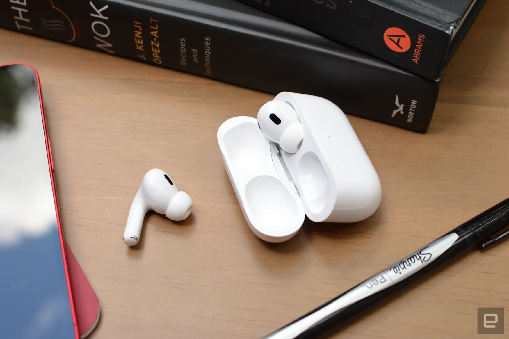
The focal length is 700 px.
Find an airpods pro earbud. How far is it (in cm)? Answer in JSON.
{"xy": [157, 202], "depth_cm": 28.4}
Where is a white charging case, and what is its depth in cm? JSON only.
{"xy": [301, 172], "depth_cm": 29.3}
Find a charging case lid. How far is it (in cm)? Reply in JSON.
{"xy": [259, 180], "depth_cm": 29.3}
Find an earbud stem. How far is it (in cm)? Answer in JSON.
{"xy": [135, 220], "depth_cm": 28.4}
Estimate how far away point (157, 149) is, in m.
0.31
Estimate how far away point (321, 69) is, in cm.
31.5
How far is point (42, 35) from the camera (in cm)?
35.2
